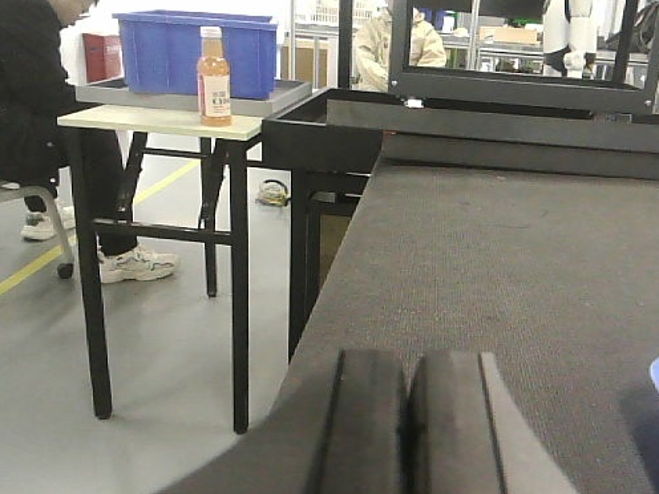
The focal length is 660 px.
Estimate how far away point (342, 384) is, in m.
0.101
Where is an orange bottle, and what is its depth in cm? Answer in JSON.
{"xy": [214, 75], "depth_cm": 124.2}
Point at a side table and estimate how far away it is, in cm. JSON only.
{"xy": [160, 117], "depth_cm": 131.4}
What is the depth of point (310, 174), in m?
1.262
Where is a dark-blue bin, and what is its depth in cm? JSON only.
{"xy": [193, 48], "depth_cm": 134.6}
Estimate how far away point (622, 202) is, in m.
0.849
